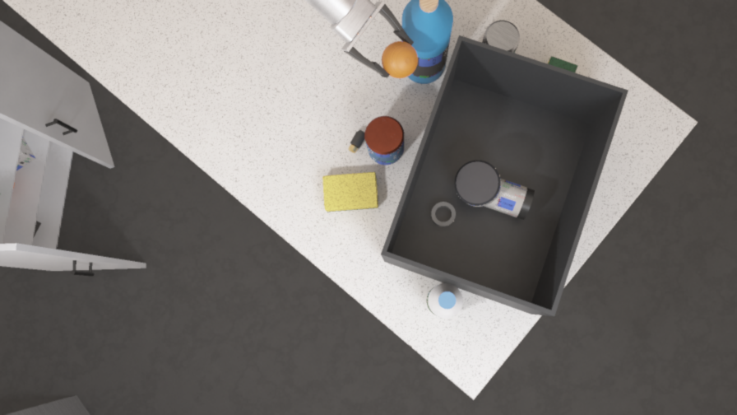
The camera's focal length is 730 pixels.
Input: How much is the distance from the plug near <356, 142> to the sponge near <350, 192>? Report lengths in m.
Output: approximately 0.10m
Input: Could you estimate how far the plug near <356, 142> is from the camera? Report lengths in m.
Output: approximately 1.44m
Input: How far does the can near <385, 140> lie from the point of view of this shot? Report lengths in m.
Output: approximately 1.35m
